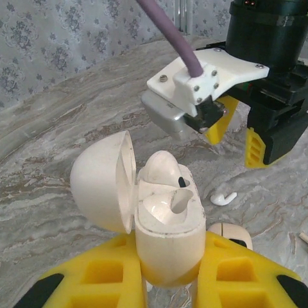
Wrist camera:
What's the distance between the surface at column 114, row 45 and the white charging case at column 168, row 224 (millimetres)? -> 659 mm
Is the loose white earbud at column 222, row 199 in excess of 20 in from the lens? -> no
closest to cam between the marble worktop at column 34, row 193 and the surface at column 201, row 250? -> the surface at column 201, row 250
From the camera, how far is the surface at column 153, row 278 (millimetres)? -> 69 mm
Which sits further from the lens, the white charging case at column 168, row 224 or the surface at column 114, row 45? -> the surface at column 114, row 45
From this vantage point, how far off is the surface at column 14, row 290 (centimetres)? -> 24.0 cm
